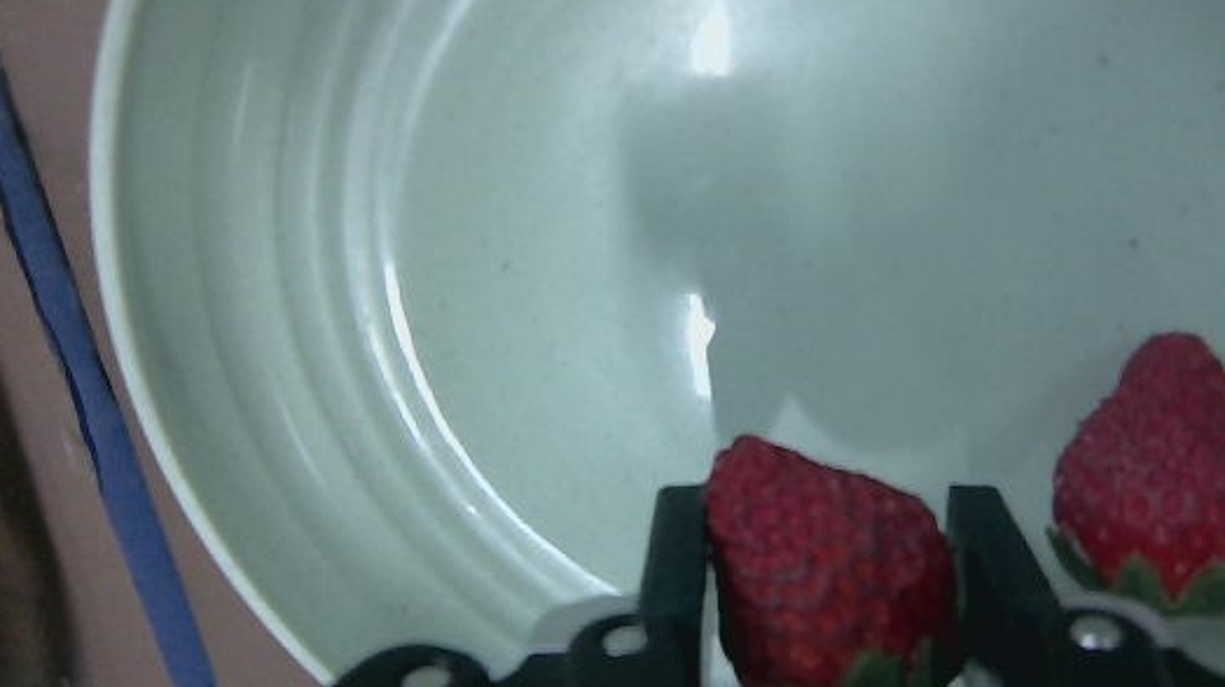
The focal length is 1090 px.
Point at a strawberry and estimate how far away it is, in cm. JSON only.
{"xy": [833, 580], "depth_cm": 13.1}
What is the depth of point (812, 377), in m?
0.160
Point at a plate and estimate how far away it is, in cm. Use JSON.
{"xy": [852, 176], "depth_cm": 14.6}
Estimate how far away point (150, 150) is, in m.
0.139
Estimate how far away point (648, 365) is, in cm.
16.2
